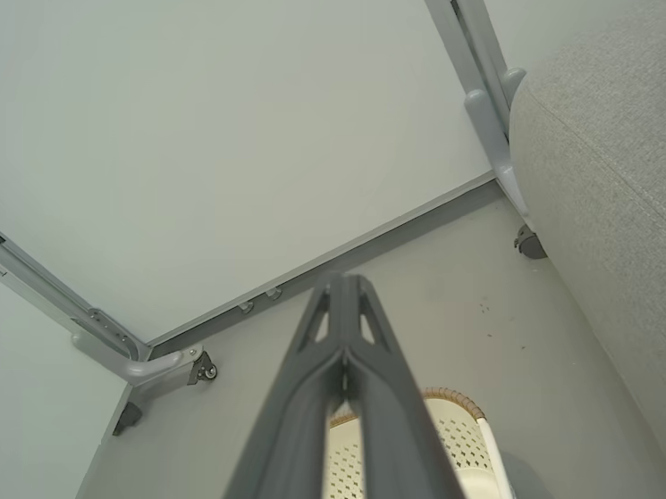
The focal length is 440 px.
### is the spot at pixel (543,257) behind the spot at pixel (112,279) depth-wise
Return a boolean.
False

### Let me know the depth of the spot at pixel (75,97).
75.7 centimeters.

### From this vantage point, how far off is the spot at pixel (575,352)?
57.4 centimeters.

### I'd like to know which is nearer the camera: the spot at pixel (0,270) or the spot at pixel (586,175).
The spot at pixel (586,175).

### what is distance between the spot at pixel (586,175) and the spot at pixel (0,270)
99.8 centimeters.

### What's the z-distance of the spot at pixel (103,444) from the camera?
89.0 centimeters.

